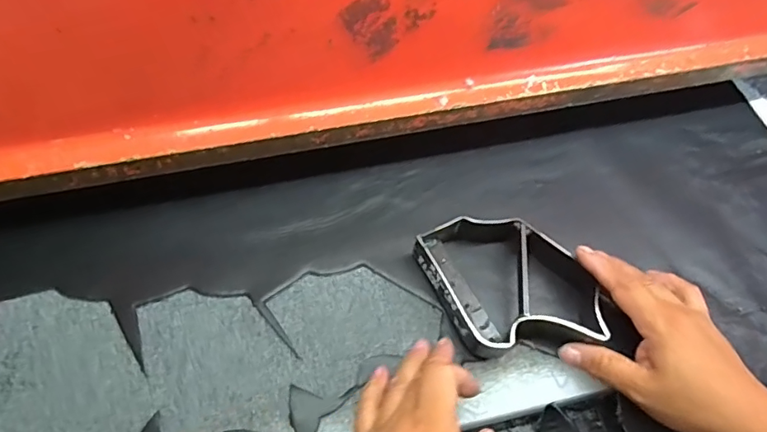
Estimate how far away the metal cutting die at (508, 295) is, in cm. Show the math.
Edges: (417, 237), (609, 339)
Physical size ≈ 17.3 cm
Size in pixels = √((609 - 417)² + (339 - 237)²) = 217 px
Focal length ≈ 510 px
Distance = focal length · physical size / size in pixels = 510 · 17.3 / 217 = 40.7 cm
